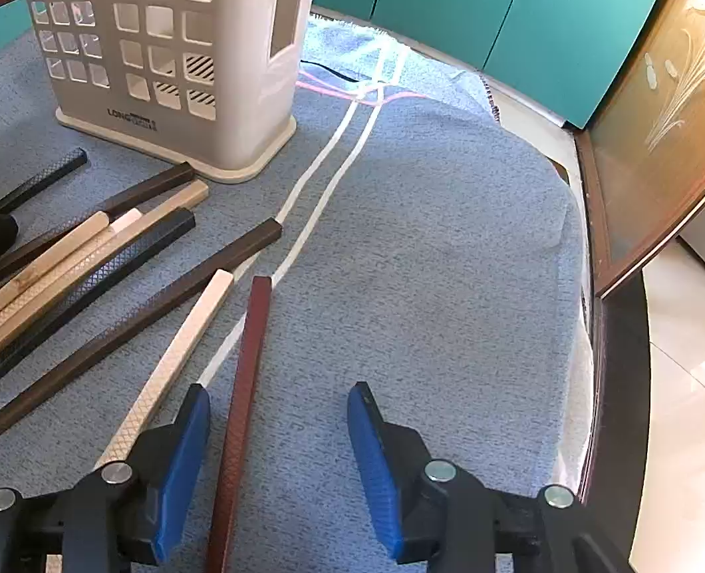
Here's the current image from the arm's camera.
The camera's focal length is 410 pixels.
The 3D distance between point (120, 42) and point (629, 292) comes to 1.154 m.
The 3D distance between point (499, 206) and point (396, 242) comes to 0.058 m.
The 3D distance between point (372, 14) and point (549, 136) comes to 0.733 m.
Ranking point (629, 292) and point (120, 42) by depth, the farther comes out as point (629, 292).
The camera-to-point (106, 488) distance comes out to 0.063 m.
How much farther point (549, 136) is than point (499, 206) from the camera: 1.033 m.
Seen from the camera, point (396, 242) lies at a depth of 0.171 m.
